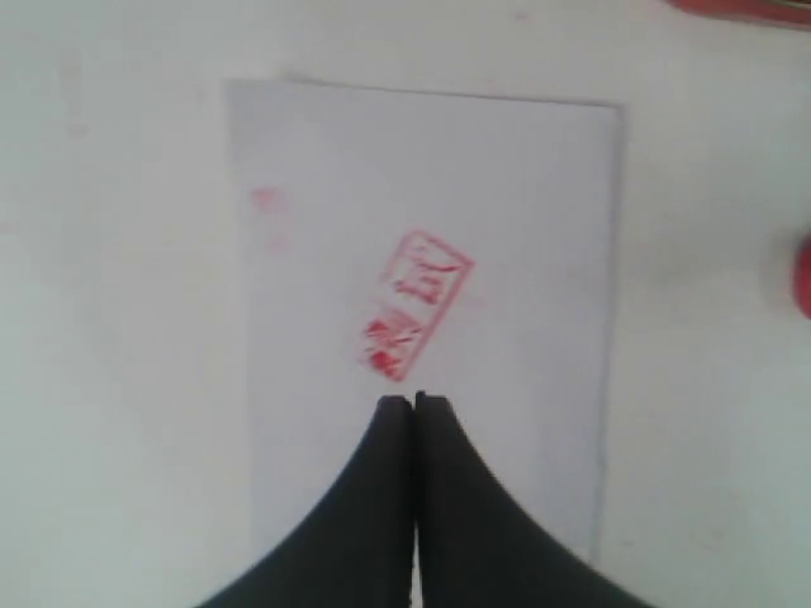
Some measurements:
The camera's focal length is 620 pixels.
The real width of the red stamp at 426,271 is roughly 2.0 cm.
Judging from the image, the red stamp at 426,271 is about 3.8 cm long.
